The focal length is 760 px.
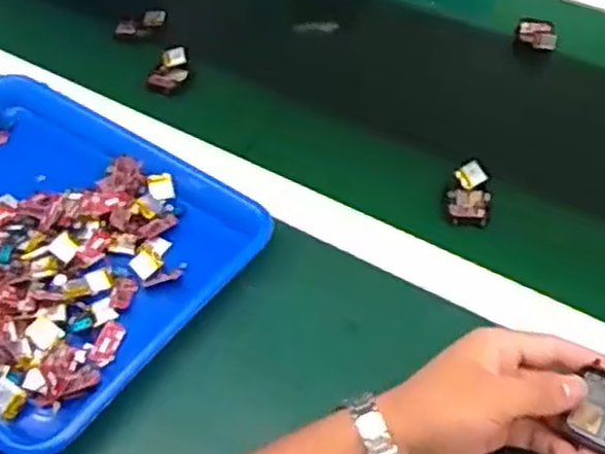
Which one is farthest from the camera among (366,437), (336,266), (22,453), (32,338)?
(336,266)

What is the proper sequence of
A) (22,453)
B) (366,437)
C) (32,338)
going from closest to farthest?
(366,437) < (22,453) < (32,338)

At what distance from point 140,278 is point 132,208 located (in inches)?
2.33

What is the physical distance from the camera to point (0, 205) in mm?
614

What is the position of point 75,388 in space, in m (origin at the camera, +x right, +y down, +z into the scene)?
(-0.149, 0.106, 0.510)

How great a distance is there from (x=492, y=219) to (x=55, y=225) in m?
0.342

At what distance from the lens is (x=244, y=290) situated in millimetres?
559

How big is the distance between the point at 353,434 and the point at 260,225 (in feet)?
0.638

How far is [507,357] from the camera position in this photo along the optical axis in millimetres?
444

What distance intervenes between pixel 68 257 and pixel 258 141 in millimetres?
200

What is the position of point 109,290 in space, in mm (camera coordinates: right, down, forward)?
(-142, 46, 565)

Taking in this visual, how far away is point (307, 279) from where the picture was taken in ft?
1.909

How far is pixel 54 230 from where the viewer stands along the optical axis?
0.587 meters

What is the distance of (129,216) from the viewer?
0.593m

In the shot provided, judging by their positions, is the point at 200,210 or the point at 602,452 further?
the point at 200,210

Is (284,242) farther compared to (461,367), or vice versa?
(284,242)

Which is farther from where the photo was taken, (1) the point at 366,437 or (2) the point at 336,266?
(2) the point at 336,266

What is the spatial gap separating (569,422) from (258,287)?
0.762ft

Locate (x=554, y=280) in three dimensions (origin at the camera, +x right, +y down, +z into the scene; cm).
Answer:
(19.6, 4.1, 59.2)

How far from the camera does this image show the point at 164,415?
0.543 meters

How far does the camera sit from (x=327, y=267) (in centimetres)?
58.8

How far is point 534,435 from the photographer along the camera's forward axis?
458mm
